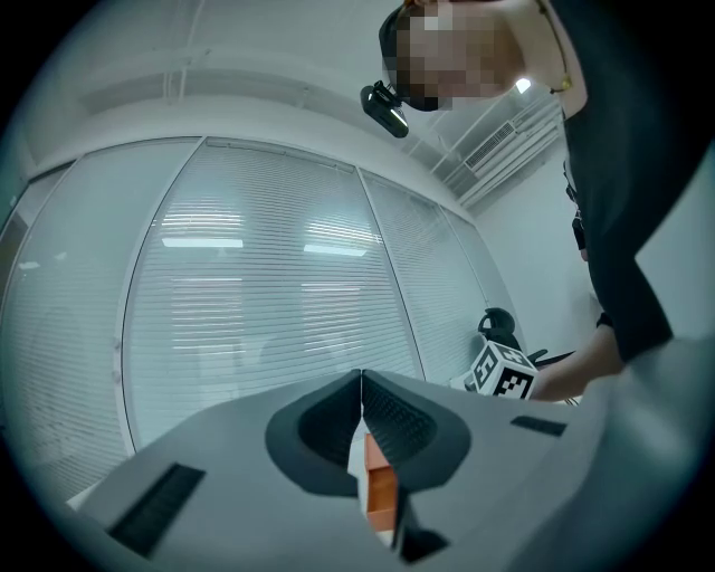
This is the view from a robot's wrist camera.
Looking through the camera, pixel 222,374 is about 0.391 m away.
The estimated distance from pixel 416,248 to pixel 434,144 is 2.022 m.
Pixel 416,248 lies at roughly 1.063 m from the camera.
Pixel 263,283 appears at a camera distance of 0.562 m.
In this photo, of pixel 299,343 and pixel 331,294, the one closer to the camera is pixel 299,343.
